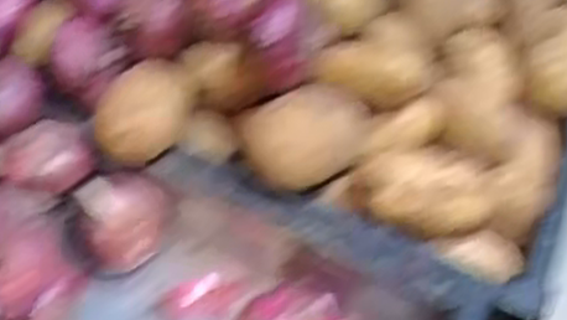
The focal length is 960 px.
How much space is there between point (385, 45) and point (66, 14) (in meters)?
0.285

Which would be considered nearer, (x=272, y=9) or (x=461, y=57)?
(x=272, y=9)

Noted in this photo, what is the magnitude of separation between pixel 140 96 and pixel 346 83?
0.573 ft

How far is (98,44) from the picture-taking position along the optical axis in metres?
0.818

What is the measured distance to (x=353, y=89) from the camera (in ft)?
2.718

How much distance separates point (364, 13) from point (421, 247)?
22.8 centimetres

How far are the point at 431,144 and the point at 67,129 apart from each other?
0.323m

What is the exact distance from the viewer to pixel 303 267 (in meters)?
0.822

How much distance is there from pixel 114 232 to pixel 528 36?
466 millimetres

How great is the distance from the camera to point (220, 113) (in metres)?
0.873

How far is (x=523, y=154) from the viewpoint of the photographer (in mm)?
914

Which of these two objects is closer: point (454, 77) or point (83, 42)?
point (83, 42)

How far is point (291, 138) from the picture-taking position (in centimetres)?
78.9

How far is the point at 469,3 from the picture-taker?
3.343 feet

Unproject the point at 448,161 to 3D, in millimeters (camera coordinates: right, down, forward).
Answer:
(134, 1, 817)

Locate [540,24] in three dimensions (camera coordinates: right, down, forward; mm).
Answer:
(256, -137, 1009)

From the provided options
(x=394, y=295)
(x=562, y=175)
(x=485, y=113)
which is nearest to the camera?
(x=394, y=295)

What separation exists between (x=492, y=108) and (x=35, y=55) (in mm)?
414

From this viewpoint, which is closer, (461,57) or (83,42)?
(83,42)

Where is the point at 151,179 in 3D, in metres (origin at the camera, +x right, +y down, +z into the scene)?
(-0.112, 0.017, 0.815)

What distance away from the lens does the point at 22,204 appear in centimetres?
74.4

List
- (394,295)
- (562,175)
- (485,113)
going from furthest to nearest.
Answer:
(562,175), (485,113), (394,295)

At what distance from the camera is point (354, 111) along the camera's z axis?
82.3 centimetres
